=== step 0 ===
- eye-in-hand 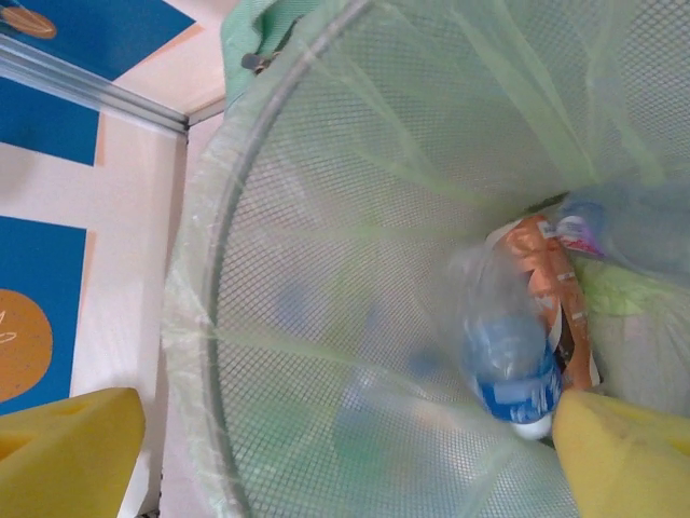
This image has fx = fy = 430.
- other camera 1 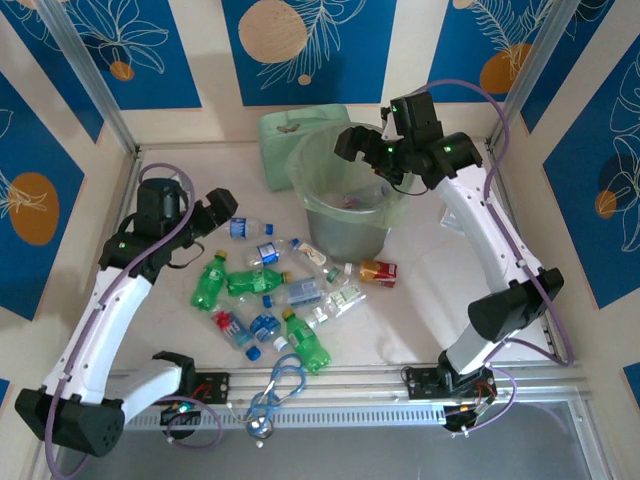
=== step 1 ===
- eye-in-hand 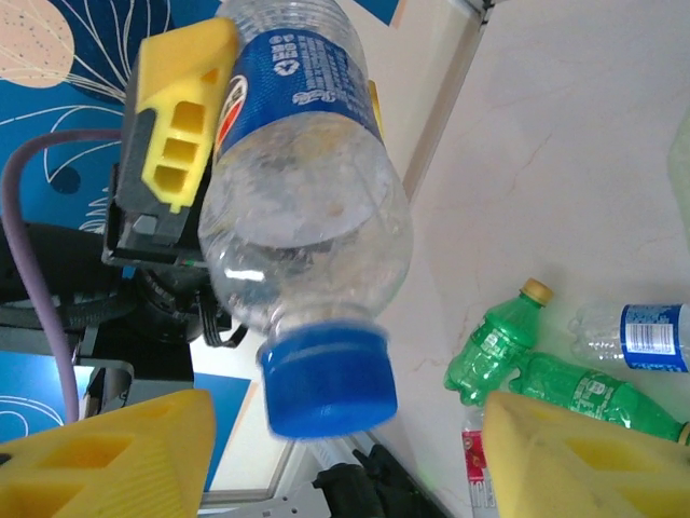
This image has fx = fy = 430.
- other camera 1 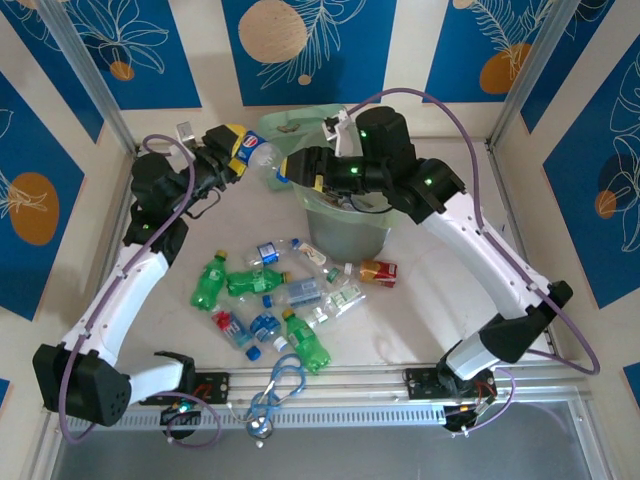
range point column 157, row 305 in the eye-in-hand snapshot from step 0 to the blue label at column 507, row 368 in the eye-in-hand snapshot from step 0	67.3 cm
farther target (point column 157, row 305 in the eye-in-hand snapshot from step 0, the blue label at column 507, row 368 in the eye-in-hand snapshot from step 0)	point column 157, row 305 in the eye-in-hand snapshot from step 0
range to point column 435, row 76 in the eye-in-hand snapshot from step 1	76.3 cm
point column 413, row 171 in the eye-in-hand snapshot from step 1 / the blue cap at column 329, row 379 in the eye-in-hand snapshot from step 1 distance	71.5 cm
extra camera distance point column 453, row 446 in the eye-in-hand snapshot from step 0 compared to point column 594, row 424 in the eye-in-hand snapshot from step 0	19.7 cm
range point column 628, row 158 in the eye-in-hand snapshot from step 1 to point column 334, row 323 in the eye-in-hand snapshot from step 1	49.3 cm
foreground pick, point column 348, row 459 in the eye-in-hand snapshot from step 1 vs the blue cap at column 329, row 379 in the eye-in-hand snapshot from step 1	the blue cap at column 329, row 379 in the eye-in-hand snapshot from step 1
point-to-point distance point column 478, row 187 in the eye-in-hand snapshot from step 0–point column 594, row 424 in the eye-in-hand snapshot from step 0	24.1 cm
